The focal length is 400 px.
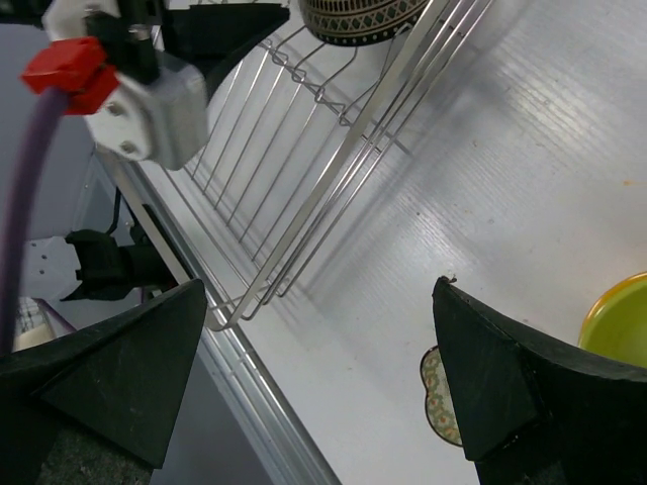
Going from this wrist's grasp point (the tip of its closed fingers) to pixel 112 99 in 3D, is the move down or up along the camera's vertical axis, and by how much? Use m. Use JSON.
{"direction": "up", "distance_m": 0.070}

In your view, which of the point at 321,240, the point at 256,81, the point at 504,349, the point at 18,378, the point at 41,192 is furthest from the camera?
the point at 41,192

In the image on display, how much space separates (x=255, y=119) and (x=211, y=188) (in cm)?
11.8

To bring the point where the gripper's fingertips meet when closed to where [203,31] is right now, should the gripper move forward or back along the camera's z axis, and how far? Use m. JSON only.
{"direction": "forward", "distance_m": 0.101}

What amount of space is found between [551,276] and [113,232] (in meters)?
0.685

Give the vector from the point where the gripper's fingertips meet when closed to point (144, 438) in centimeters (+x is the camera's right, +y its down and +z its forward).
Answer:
(-4.3, 3.3, -4.7)

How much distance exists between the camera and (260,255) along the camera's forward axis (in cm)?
48.6

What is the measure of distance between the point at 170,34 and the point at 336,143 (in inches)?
7.61

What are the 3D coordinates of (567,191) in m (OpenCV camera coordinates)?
(0.170, -0.035, 0.284)

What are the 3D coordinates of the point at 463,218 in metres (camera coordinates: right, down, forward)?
(0.110, -0.018, 0.332)

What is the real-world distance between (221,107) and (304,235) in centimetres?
20.8

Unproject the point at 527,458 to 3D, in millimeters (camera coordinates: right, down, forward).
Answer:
(38, 42, 76)

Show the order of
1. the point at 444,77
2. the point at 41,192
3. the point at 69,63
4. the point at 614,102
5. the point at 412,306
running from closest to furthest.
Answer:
1. the point at 69,63
2. the point at 614,102
3. the point at 444,77
4. the point at 412,306
5. the point at 41,192

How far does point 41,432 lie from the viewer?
0.221 ft

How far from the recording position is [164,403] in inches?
4.49

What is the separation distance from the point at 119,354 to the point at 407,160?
308 mm

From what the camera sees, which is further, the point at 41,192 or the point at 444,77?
the point at 41,192

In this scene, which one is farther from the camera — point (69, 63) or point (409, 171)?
point (409, 171)

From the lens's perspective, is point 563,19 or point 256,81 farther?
point 256,81

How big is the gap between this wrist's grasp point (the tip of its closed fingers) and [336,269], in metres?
0.268

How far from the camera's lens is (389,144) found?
0.366 meters

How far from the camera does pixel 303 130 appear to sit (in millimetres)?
426

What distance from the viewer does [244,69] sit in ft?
1.552

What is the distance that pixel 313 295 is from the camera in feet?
1.441

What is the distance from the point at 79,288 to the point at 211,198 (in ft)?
0.634

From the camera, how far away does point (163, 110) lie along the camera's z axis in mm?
144

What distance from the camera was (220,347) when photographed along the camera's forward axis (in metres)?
0.547
